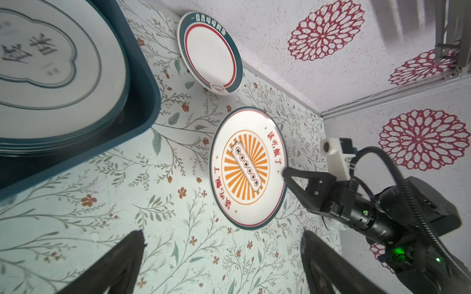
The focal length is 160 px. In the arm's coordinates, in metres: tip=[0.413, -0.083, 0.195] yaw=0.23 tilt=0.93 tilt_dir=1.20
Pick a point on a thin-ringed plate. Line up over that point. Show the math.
Thin-ringed plate: at (249, 156)
Going straight down, the gripper lands at: (139, 211)
Offset right in the picture ~ 0.136 m
Offset up in the picture ~ 0.078 m
Picture right, in the arm's axes = (cos(yaw), sin(yaw)) = (cos(0.23), sin(0.23)) = (0.974, 0.228)
Picture up, in the arm's axes = (-sin(yaw), cos(yaw)) = (-0.228, 0.974)
Move = offset right * picture right + offset up * picture up = 0.136 * (0.974, 0.228) + 0.078 * (-0.228, 0.974) = (0.115, 0.107) m
Target = tip + move = (0.413, -0.083) + (0.115, 0.107) = (0.528, 0.024) m
Length of the move = sqrt(0.115**2 + 0.107**2) = 0.157 m
Lined up before the move (within 0.02 m)? 0.157 >= 0.02, so no
